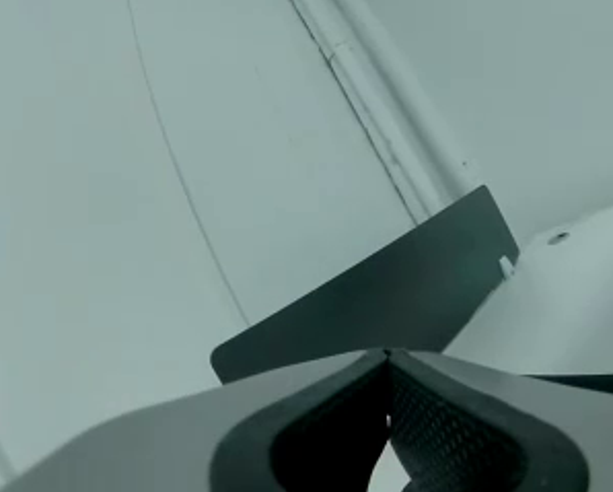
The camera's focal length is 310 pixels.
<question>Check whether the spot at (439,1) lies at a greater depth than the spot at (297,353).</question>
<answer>Yes</answer>
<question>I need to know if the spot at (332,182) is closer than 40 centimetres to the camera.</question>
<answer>No</answer>
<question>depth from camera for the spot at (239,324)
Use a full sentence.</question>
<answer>Relative to the camera, the spot at (239,324) sits at a depth of 55.9 centimetres.</answer>
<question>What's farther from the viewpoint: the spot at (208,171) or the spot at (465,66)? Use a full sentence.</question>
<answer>Measured from the camera, the farther of the spot at (208,171) and the spot at (465,66) is the spot at (465,66).</answer>
